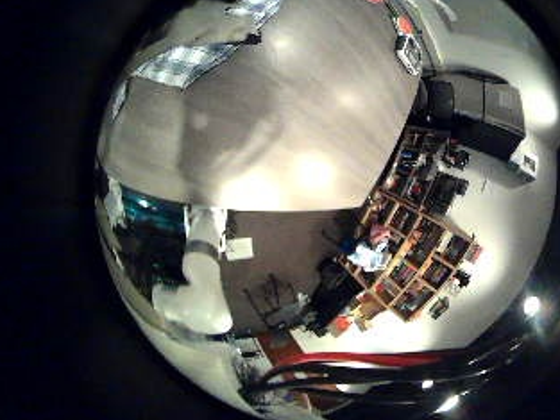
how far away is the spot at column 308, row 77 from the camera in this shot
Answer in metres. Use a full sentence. The distance from the camera to the spot at column 308, row 77 is 0.221 m.
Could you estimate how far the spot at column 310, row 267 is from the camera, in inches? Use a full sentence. The distance from the camera to the spot at column 310, row 267 is 81.9 in.
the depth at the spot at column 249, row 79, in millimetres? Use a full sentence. From the lens, the spot at column 249, row 79 is about 211 mm away.
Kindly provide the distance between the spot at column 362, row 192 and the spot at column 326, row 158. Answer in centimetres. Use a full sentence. The 3D distance between the spot at column 362, row 192 and the spot at column 326, row 158 comes to 25.1 cm.
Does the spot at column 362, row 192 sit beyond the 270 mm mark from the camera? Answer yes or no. yes
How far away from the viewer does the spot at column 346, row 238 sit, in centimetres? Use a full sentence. Relative to the camera, the spot at column 346, row 238 sits at a depth of 202.1 cm.
